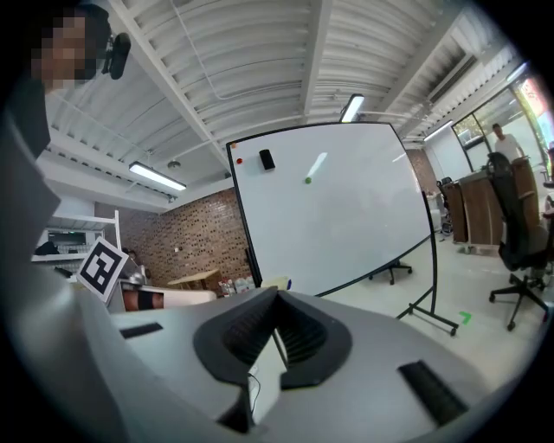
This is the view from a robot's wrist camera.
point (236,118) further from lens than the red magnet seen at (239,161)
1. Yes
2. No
1. Yes
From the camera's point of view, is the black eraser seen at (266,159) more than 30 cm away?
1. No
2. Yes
2. Yes
